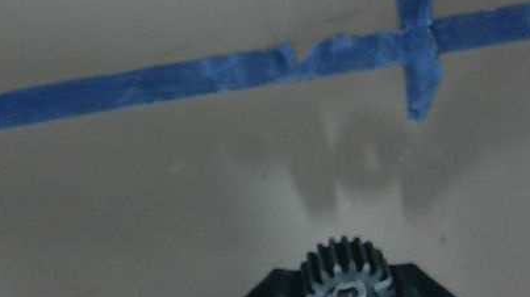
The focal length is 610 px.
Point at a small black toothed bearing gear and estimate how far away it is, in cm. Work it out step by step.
Location: (347, 280)
Edges: (306, 293), (393, 284)
Size in the image = √((393 - 306)² + (293 - 284)²) = 87 px
Actual size ≈ 2.0 cm
Distance = focal length · actual size / size in the image = 610 · 2.0 / 87 = 14.0 cm
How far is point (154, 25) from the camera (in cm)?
16.5
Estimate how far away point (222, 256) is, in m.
0.188
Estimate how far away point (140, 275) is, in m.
0.188
